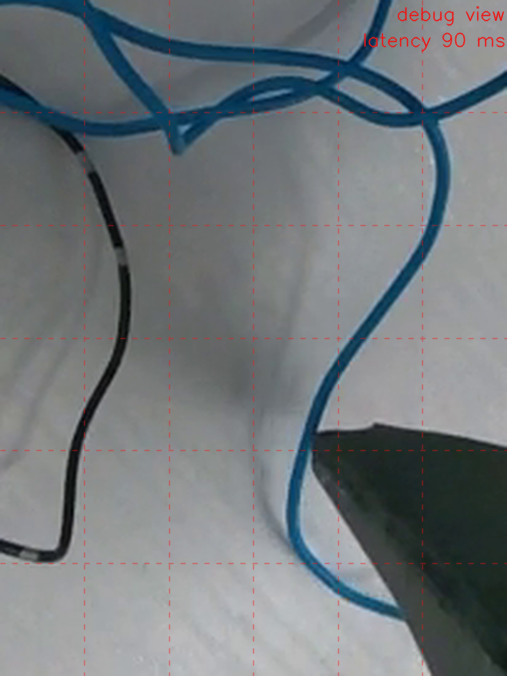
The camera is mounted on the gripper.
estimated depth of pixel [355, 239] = 16.1 cm
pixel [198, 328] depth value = 15.2 cm
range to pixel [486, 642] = 9.0 cm
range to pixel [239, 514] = 16.2 cm
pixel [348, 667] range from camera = 17.8 cm
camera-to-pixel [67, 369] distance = 14.5 cm
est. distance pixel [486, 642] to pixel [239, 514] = 7.5 cm
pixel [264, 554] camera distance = 16.6 cm
